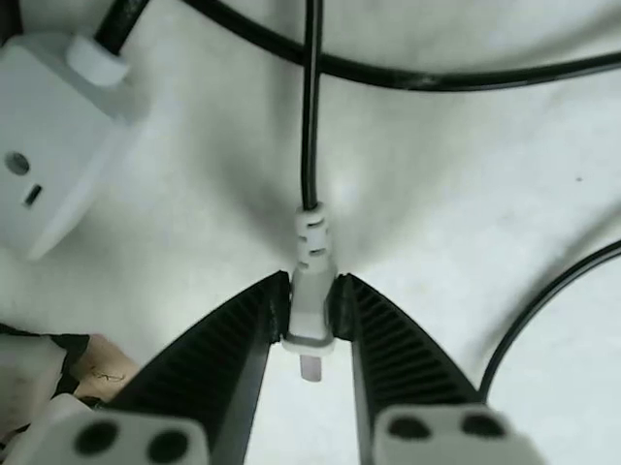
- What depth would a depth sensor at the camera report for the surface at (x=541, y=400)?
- 15.1 cm.
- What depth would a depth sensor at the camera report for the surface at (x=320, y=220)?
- 11.5 cm.
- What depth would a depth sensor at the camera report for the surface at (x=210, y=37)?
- 10.4 cm.
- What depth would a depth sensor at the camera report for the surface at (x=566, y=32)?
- 9.7 cm.
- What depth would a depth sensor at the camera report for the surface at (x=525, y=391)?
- 14.9 cm.
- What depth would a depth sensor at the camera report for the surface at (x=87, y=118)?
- 9.5 cm.
